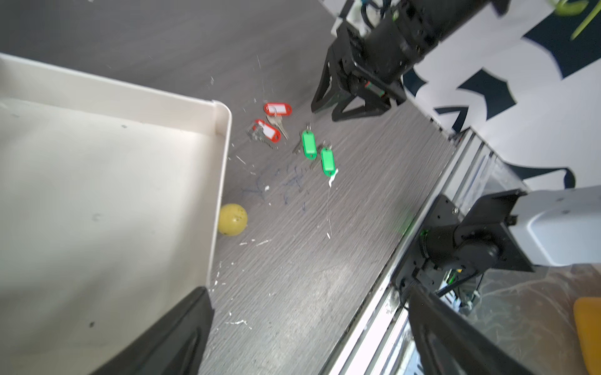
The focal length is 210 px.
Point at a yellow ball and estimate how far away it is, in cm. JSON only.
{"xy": [232, 214], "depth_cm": 19.4}
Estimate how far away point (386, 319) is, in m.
0.311
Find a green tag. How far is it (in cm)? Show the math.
Location: (328, 166)
Edge pixels: (325, 148), (330, 176)
Size in the image = sqrt((330 - 325)^2 + (176 - 148)^2) = 28 px
True size: about 4.8 cm
Distance = focal length * true size / size in the image = 210 * 4.8 / 28 = 36.0 cm
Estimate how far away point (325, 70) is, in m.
0.249
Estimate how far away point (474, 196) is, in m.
0.447
